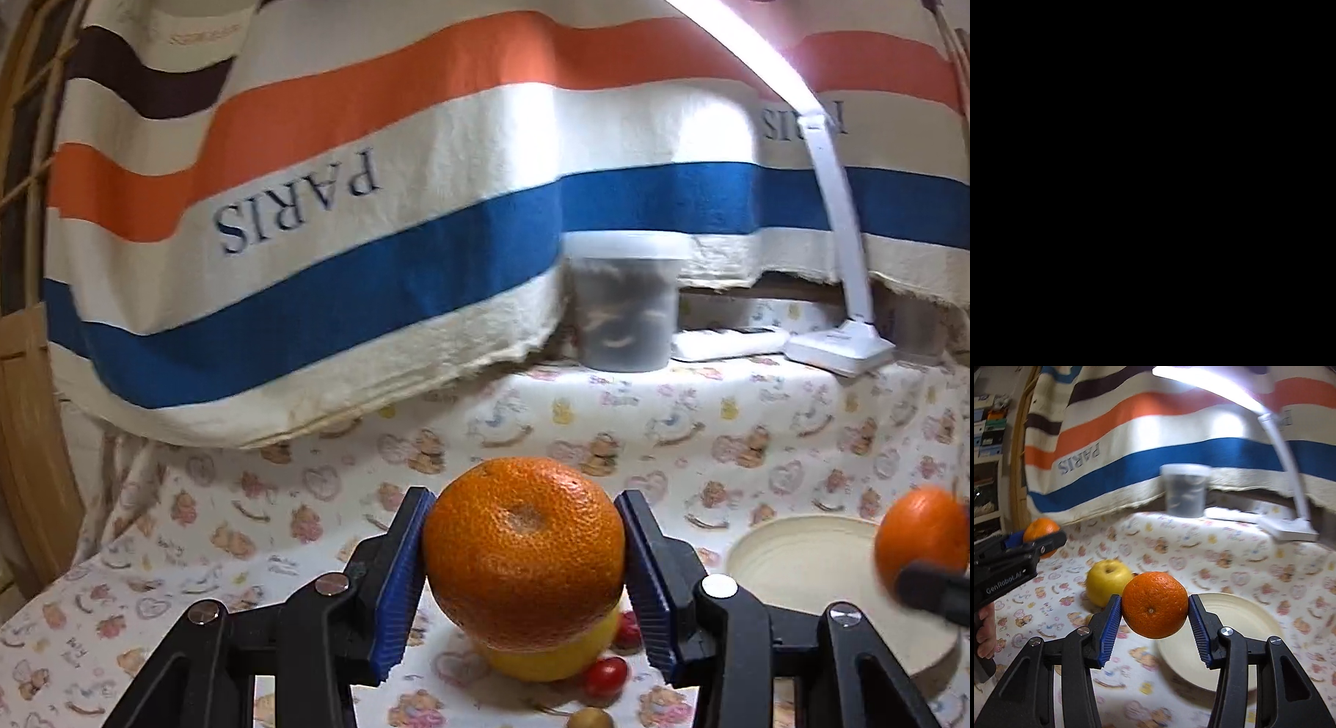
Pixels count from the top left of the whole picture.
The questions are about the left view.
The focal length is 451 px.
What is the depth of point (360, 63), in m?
0.251
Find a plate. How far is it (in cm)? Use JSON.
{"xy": [794, 554], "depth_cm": 29.7}
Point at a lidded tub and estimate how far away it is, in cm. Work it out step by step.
Position in the image: (627, 310)
Opposite edges: (627, 230), (627, 372)
Size in pixels = 372 - 230 = 142 px
Real size ≈ 10.7 cm
Distance from the camera = focal length · real size / size in pixels = 451 · 10.7 / 142 = 34.0 cm
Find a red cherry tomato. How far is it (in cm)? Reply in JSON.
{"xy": [607, 675], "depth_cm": 19.9}
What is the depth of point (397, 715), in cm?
18.7
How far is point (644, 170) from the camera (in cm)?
35.9
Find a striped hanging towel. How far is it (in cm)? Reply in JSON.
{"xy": [376, 186], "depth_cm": 27.1}
